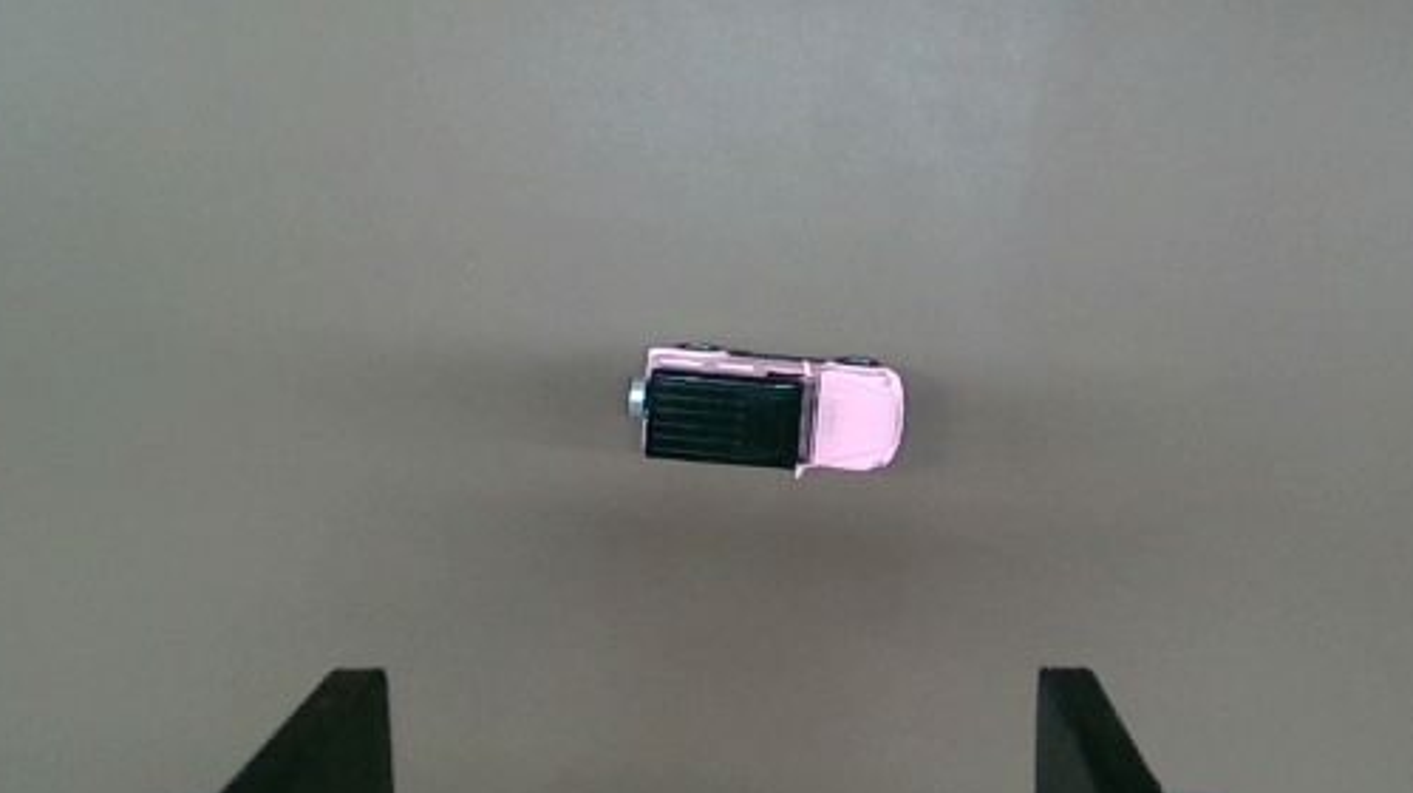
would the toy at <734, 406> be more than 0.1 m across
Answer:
no
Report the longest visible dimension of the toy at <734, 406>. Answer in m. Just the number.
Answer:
0.131
